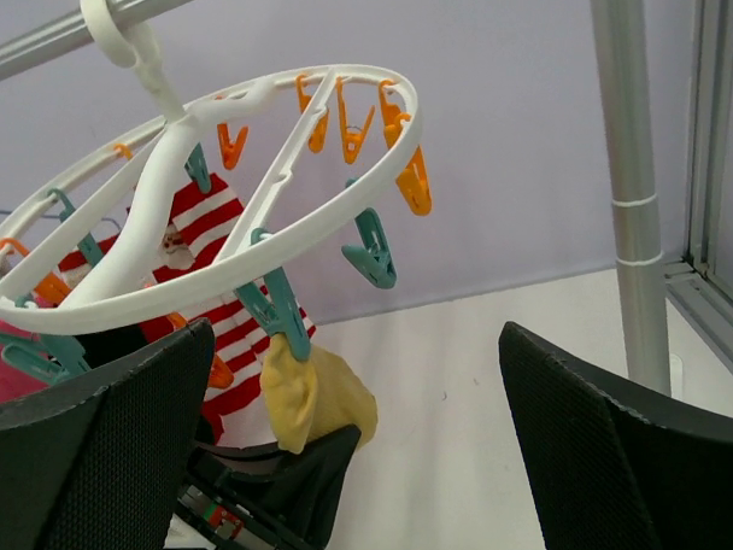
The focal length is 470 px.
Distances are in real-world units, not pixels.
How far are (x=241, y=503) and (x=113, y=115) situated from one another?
624 mm

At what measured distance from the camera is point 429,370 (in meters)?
0.602

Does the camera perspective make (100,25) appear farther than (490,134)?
No

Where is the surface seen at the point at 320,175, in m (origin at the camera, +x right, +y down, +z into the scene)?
(-0.067, -0.143, 0.682)

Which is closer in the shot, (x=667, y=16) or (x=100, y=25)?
(x=100, y=25)

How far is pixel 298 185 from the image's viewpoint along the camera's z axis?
69.4cm

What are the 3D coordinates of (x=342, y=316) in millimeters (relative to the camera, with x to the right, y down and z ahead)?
(-39, 70, 791)

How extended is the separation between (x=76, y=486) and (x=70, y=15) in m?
0.332

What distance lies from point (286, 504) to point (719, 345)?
517mm

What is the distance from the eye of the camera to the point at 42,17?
1.963 ft

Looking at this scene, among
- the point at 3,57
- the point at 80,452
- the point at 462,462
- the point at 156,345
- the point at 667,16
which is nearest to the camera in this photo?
the point at 80,452

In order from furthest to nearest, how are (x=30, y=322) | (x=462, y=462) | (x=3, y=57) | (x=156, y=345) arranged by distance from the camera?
(x=462, y=462) → (x=3, y=57) → (x=30, y=322) → (x=156, y=345)

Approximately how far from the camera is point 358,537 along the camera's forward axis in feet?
1.427

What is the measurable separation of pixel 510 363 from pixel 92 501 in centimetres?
11.0

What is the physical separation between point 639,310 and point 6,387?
1.681 ft

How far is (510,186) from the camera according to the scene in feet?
2.173

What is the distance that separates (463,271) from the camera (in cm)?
73.1

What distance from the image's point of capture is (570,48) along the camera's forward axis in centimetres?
57.4

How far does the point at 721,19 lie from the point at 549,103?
19.1 cm

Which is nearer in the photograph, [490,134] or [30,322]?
[30,322]

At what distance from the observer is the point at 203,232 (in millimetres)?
351

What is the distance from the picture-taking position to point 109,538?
8.9 cm

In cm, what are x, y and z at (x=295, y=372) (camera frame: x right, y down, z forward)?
(-3.7, 5.1, 24.9)
